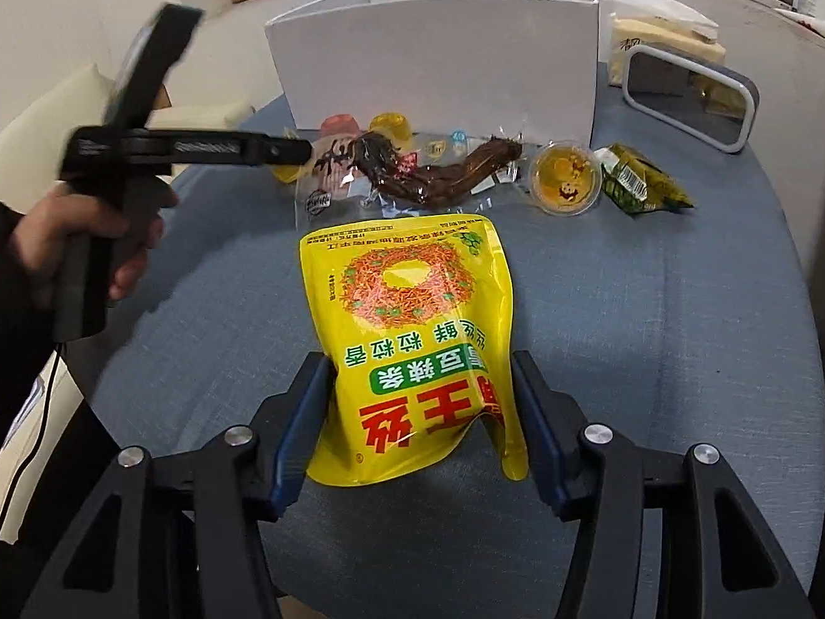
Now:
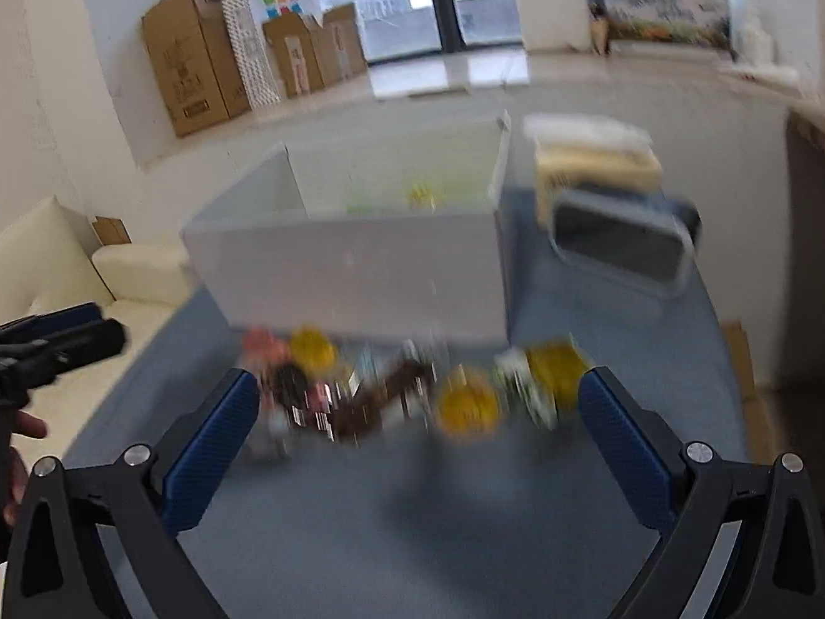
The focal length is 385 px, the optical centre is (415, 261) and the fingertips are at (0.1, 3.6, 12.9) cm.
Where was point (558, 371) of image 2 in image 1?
[646, 167]
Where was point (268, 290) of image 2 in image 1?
[353, 80]
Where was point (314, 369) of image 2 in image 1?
[397, 143]
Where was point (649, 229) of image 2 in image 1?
[718, 83]
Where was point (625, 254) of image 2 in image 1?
[690, 117]
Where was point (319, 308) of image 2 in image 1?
[401, 103]
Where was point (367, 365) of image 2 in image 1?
[456, 138]
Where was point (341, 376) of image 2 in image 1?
[427, 148]
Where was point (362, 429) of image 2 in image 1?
[452, 193]
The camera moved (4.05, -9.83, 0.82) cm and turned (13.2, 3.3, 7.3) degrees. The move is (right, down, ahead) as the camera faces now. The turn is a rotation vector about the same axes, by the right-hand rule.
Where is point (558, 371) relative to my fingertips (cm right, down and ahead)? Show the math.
Match in image 1: (646, 167)
Lens distortion: too large to triangulate
Estimated depth ≈ 22.3 cm
Right of the camera ≈ 9.0 cm
Down from the camera ≈ 6.9 cm
From the fingertips = (right, down, depth) − fingertips = (9.0, 6.9, 22.3) − (0.1, 3.6, 12.9) = (8.9, 3.3, 9.4) cm
Between the fingers? no
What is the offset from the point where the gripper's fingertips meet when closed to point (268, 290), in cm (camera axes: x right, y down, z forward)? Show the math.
Match in image 1: (353, 80)
Lens distortion: too large to triangulate
Estimated depth ≈ 31.2 cm
Right of the camera ≈ -12.5 cm
Down from the camera ≈ 2.5 cm
From the fingertips = (right, down, depth) − fingertips = (-12.5, 2.5, 31.2) − (0.1, 3.6, 12.9) = (-12.6, -1.1, 18.3) cm
Between the fingers? no
